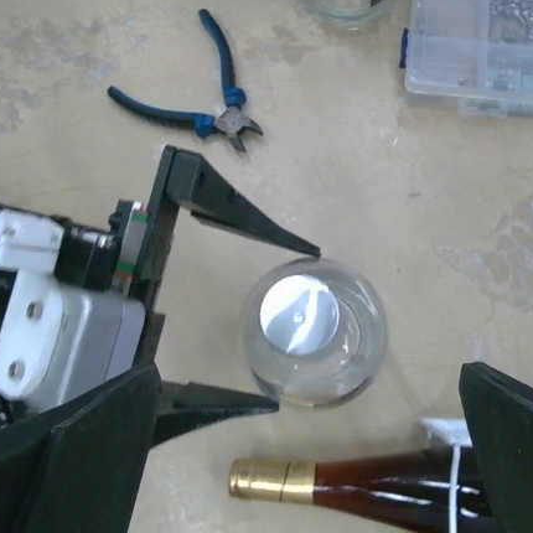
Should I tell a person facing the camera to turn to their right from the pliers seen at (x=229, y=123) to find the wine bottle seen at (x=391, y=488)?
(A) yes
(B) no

(B)

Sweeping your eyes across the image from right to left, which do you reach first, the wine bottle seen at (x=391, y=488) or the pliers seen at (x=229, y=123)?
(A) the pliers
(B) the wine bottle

(B)

